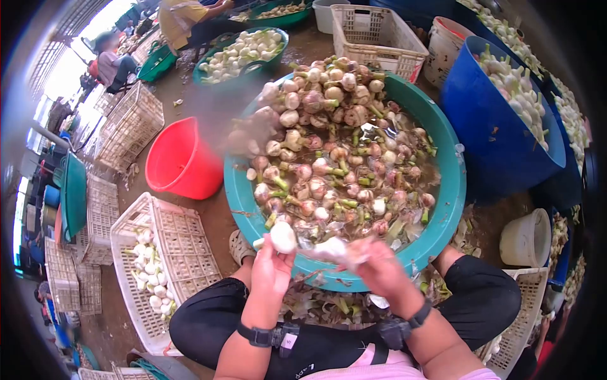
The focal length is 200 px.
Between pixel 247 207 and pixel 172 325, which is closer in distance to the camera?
pixel 172 325

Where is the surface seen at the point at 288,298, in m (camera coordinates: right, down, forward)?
(-0.041, 0.370, 0.602)

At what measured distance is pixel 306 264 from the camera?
0.53 metres

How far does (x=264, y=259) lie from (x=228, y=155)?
0.36m

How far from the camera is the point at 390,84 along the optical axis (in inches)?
23.77

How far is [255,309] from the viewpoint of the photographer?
279 millimetres

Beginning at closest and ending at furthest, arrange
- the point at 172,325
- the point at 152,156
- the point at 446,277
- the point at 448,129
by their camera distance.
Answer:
the point at 172,325 < the point at 446,277 < the point at 448,129 < the point at 152,156

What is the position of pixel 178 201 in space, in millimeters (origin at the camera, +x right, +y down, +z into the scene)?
(-585, 43, 799)

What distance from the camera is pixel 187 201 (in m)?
0.78

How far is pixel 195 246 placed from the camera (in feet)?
2.04

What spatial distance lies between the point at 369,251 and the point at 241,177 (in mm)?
443

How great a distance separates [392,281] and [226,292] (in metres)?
0.37

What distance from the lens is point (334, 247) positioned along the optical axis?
10.85 inches

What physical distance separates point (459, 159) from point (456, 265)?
12.71 inches

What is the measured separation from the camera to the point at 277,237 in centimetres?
33.0

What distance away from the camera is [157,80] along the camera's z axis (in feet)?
4.01

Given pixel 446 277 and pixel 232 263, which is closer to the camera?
pixel 446 277

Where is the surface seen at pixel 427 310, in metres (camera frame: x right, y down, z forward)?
(0.214, 0.198, 0.228)

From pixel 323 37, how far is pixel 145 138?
1369 mm

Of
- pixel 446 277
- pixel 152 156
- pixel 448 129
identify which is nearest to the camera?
pixel 446 277

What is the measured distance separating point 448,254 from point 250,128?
679 millimetres

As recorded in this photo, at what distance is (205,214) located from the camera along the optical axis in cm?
75.7

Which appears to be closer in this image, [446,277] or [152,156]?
[446,277]
